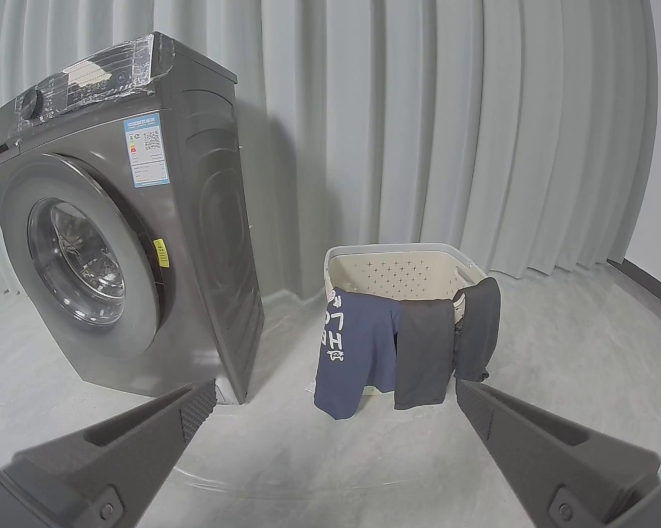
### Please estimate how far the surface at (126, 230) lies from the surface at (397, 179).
Straight line: 852 millimetres.

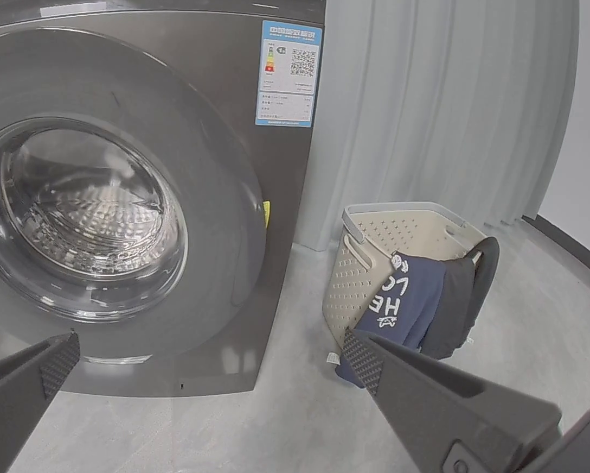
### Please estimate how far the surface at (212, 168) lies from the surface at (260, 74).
Straight line: 110 millimetres.

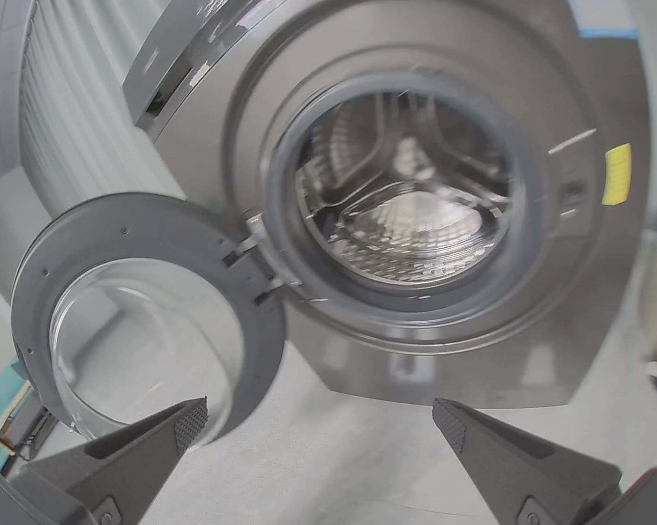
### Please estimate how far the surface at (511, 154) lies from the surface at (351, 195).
Straight line: 427 millimetres.

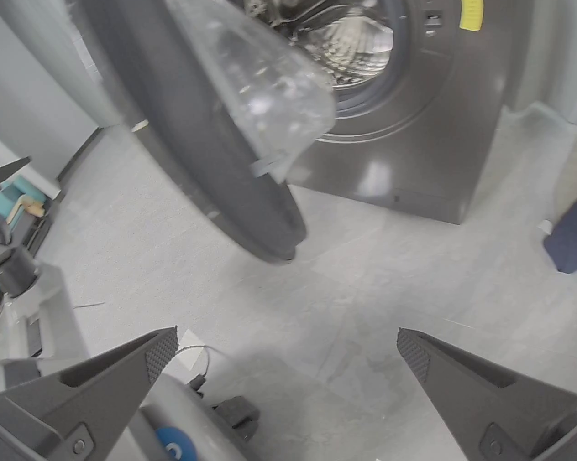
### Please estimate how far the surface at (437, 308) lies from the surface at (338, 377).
Straight line: 262 millimetres.

